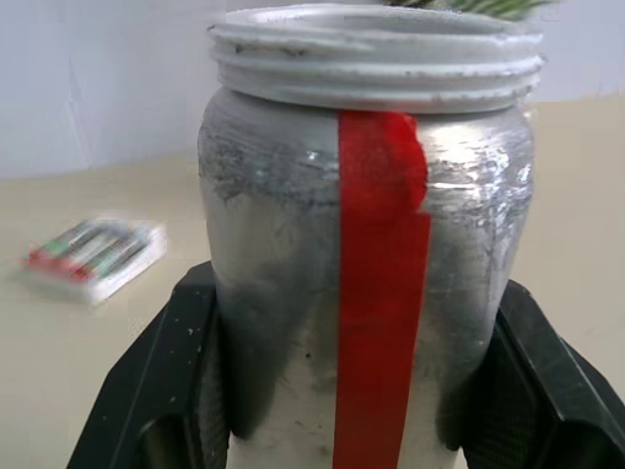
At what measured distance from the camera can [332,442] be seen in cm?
6.8

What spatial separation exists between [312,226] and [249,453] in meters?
0.04

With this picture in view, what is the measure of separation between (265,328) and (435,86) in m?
0.04

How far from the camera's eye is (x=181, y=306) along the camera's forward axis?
2.82 inches

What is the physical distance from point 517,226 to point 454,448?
3.8 centimetres

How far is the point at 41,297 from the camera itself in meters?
0.29

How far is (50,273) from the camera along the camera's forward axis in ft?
1.00

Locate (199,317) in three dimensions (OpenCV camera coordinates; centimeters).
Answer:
(-1.6, 1.2, 7.0)

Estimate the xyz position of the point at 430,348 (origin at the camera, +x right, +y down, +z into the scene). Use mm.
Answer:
(15, 15, 62)

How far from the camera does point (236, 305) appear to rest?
0.07 metres

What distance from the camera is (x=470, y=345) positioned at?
0.07 meters

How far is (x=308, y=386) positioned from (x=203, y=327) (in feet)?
0.06

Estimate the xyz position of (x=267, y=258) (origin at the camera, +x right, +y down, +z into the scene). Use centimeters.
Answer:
(-0.6, 0.3, 6.0)

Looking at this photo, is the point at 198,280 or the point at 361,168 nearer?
the point at 361,168

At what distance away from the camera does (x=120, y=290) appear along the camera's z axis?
11.79 inches

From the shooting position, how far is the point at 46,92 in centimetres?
47.0

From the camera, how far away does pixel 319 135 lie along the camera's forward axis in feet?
0.19

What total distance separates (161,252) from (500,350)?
0.974ft

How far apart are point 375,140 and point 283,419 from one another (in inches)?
1.62
